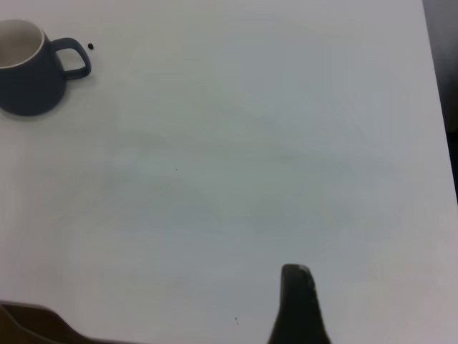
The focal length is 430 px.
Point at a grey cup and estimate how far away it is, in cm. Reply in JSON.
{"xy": [25, 68], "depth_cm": 48.5}
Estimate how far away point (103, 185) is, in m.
0.51
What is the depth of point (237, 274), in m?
0.47
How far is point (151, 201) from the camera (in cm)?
50.6
